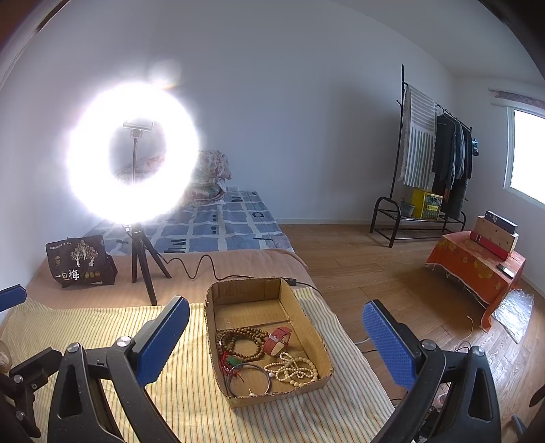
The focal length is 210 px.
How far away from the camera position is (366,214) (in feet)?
6.754

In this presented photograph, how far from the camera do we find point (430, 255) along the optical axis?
1229 millimetres

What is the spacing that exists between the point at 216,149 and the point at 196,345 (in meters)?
1.504

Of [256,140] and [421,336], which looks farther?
[256,140]

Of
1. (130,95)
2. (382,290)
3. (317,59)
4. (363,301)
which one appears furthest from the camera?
(317,59)

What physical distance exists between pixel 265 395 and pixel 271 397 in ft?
0.082

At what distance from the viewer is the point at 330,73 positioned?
54.75 inches

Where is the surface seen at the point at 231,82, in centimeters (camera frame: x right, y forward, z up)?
(-34.1, 130.3, 121.6)

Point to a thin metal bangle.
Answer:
(250, 380)

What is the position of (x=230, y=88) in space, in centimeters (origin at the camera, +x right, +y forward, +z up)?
(-34.6, 132.5, 116.4)

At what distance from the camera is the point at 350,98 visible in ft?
4.989

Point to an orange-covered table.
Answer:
[477,269]

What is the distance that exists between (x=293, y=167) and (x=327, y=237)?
2.134 feet

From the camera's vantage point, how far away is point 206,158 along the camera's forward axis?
42.34 inches

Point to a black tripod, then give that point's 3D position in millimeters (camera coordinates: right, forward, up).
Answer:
[145, 259], at (-303, 424, -53)

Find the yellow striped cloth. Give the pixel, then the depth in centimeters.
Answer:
(119, 327), 32.9 centimeters

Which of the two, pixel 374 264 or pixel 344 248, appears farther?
pixel 344 248

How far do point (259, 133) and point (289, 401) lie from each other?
5.528ft

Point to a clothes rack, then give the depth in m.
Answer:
[401, 126], 1.356 m

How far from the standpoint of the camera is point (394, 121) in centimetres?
167.5

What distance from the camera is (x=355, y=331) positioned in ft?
2.608

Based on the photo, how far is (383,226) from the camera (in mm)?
2029

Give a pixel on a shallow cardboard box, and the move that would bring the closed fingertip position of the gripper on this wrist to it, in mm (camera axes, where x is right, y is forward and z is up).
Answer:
[308, 327], offset (61, 223, -128)
